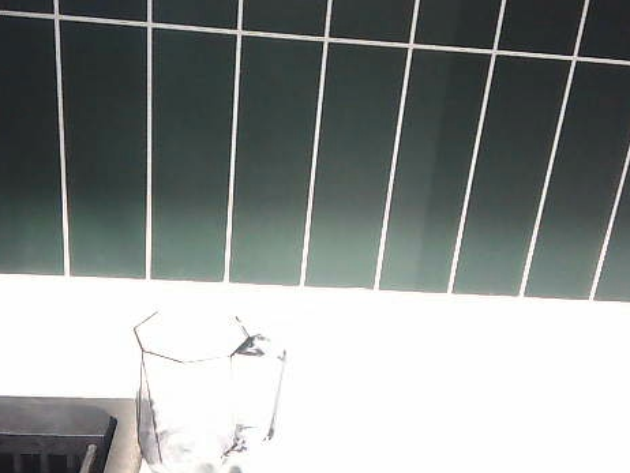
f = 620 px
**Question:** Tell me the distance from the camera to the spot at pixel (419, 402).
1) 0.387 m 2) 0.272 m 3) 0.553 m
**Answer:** 3

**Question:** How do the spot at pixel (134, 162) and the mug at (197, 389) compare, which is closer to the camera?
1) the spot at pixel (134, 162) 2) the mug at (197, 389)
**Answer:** 2

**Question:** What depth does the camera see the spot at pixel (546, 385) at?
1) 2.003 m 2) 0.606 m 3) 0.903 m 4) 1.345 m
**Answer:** 2

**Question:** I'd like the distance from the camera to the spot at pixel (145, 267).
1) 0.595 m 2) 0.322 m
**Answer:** 1

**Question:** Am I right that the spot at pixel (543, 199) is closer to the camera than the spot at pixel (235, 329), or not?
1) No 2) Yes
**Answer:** 1

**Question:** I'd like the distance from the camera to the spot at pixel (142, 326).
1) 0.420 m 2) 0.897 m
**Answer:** 1

